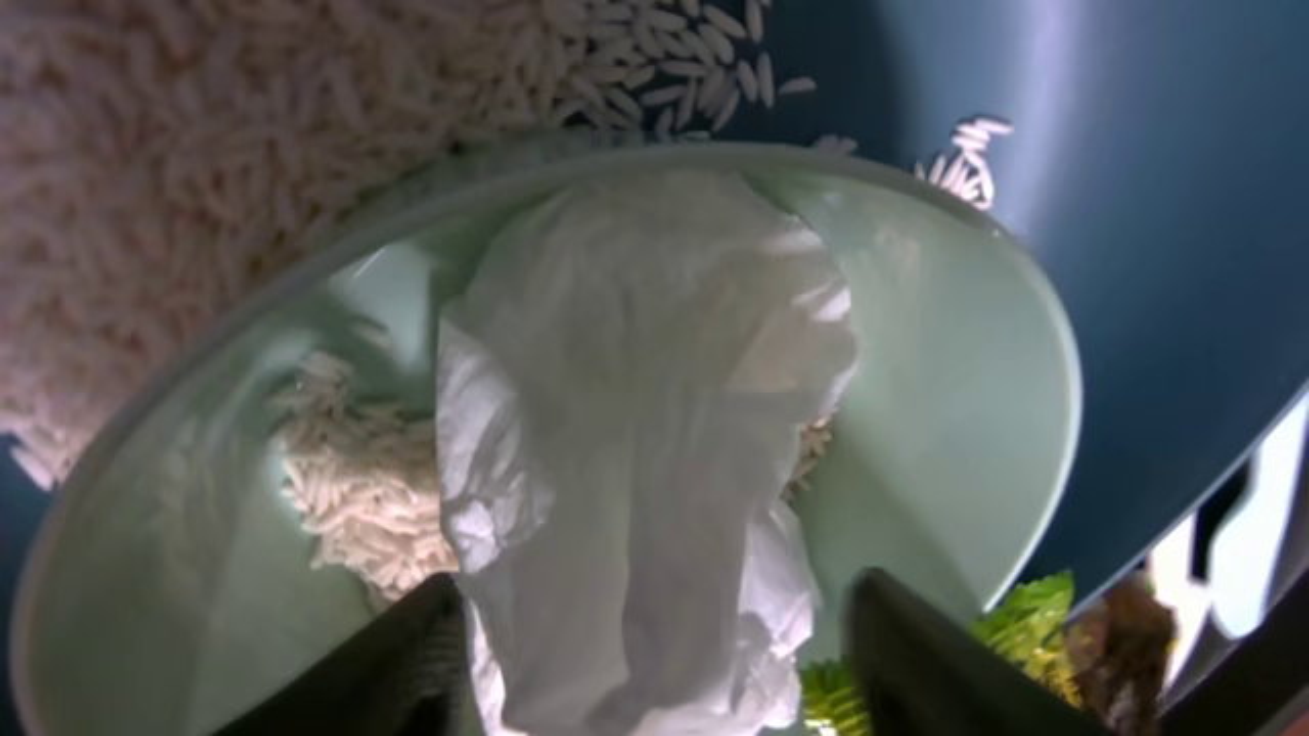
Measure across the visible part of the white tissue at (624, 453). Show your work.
Real span ≈ 4.4 cm
Endpoints: (438, 453), (796, 453)
Span in the image = 796 - 438 = 358 px
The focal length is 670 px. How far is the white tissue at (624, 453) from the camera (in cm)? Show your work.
Distance = focal length · real span / span in the image = 670 · 4.4 / 358 = 8.2 cm
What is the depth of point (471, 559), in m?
0.08
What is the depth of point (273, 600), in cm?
9.9
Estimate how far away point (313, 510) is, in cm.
10.3
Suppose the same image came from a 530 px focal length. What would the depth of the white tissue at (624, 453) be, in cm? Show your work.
Distance = focal length · real span / span in the image = 530 · 4.4 / 358 = 6.5 cm
